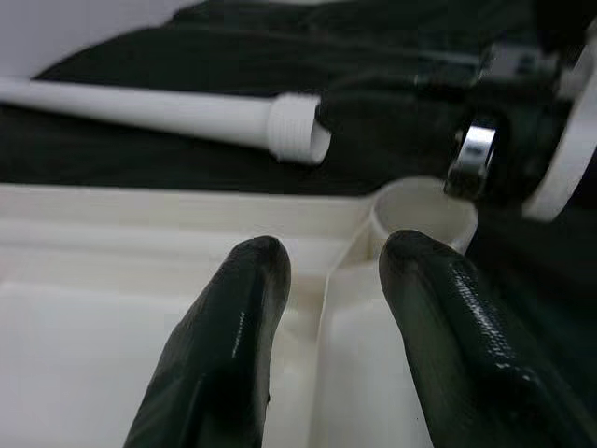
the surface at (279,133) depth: 26.3cm.
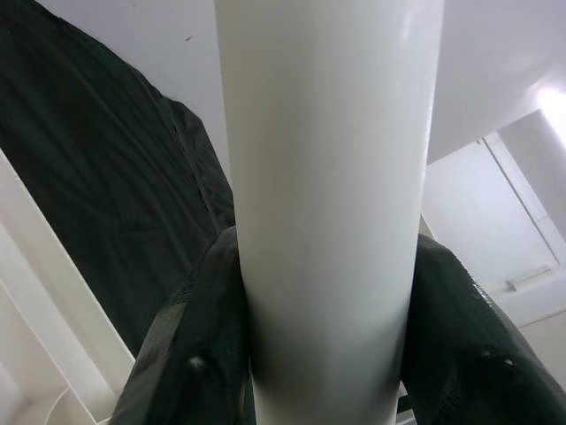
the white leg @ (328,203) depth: 5.6cm.
